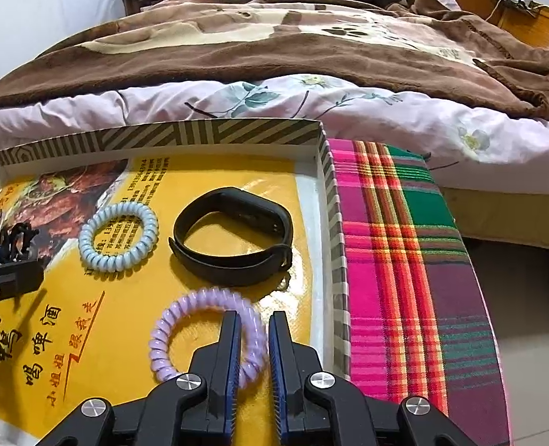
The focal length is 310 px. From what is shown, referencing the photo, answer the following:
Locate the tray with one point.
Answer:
[331, 218]

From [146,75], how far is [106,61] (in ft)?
0.75

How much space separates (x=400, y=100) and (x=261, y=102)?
214 millimetres

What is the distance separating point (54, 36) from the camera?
122.7cm

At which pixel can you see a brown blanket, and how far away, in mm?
(279,42), 635 mm

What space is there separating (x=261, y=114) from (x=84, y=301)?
364 mm

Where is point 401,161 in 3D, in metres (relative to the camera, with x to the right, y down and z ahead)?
(0.102, -0.050, 0.231)

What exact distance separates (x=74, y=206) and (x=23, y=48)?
5.589 ft

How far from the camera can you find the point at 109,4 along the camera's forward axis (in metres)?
1.61

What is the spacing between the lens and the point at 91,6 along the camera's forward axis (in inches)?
56.97

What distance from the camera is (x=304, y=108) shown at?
1.396ft

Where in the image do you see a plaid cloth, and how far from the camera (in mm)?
[405,268], 162 mm

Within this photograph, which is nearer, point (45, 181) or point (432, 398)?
point (432, 398)

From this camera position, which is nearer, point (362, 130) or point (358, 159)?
point (358, 159)

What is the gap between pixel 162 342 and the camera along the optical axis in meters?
0.12

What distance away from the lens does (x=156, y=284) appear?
0.499 feet

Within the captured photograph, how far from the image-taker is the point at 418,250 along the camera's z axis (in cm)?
17.1

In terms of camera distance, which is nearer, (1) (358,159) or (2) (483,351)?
(2) (483,351)

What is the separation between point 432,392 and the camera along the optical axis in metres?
0.11

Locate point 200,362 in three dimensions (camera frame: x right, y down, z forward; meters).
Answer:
(-0.023, 0.043, 0.087)
